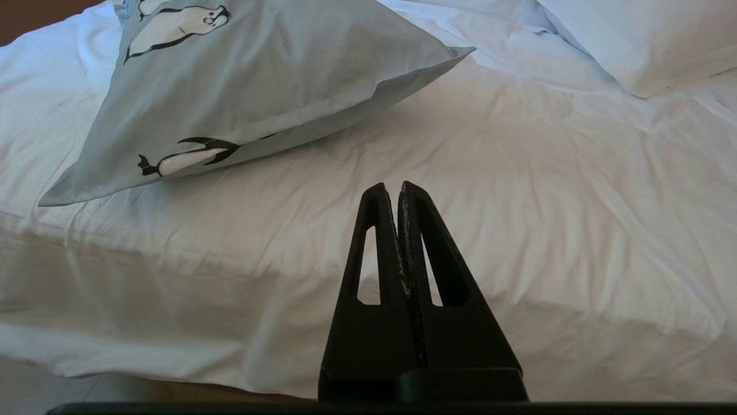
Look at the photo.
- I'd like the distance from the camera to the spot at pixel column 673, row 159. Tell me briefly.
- 18.6 inches from the camera.
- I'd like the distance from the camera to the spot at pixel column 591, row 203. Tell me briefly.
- 15.9 inches from the camera.
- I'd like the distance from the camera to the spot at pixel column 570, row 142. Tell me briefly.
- 19.2 inches from the camera.
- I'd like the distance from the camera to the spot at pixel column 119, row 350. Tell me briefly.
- 19.9 inches from the camera.
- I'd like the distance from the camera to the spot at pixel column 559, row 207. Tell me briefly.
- 15.7 inches from the camera.
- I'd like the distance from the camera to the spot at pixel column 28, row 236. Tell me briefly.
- 15.8 inches from the camera.
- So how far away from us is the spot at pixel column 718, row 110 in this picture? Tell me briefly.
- Approximately 22.6 inches.
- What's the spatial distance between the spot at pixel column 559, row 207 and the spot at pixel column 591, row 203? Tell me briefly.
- I'd say 1.5 inches.
